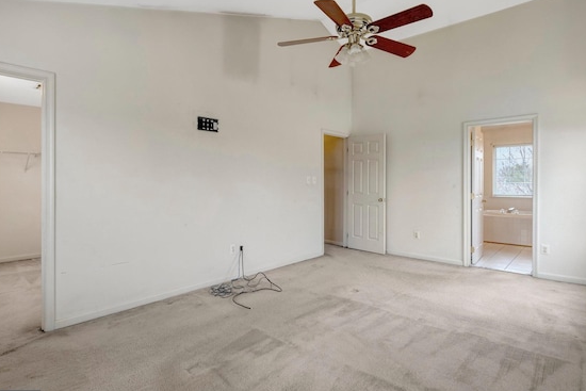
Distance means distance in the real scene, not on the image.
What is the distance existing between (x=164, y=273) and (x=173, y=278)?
117 mm

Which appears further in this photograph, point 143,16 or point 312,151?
point 312,151

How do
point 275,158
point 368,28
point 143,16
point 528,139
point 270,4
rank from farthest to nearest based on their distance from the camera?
point 528,139 > point 275,158 > point 270,4 > point 143,16 > point 368,28

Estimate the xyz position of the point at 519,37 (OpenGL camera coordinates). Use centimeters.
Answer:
(290, 202, -386)

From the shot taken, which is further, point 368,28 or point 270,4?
point 270,4

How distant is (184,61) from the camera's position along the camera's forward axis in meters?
3.42

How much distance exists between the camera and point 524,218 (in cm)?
570

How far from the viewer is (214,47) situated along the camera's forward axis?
366 centimetres

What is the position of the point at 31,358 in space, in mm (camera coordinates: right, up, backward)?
(-1789, -1116, -2296)

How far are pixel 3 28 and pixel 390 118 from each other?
15.1 ft

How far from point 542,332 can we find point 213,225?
3.27 metres

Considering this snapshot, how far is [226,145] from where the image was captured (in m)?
3.81

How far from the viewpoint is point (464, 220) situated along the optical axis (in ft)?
14.4

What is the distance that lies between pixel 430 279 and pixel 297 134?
2663 millimetres

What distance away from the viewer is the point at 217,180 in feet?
12.3

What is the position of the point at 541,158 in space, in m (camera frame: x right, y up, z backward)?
(3.06, 0.46, -3.73)

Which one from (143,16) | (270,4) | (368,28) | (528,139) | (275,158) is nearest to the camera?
(368,28)

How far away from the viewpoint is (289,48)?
4.45 metres

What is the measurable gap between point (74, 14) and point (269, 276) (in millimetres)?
3296

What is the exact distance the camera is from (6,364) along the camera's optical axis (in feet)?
7.29

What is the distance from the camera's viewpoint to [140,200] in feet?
10.4

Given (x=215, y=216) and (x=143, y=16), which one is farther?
(x=215, y=216)

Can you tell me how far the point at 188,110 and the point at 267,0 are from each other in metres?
1.55
